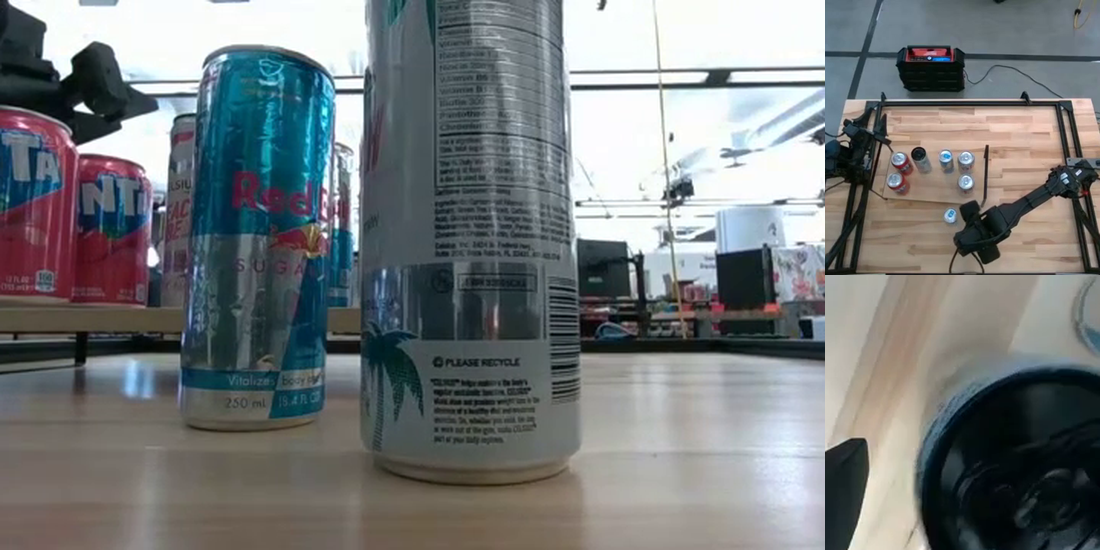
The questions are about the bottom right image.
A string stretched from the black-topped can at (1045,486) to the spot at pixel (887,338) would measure 15.8 cm.
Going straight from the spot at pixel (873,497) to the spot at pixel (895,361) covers 7.8 cm.
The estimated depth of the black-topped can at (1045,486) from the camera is 8.8 cm.
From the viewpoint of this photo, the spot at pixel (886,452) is 23.5 cm away.
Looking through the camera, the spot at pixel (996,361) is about 23.1 cm away.
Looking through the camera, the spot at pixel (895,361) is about 22.6 cm away.
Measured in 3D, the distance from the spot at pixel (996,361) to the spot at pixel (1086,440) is 14.8 cm.
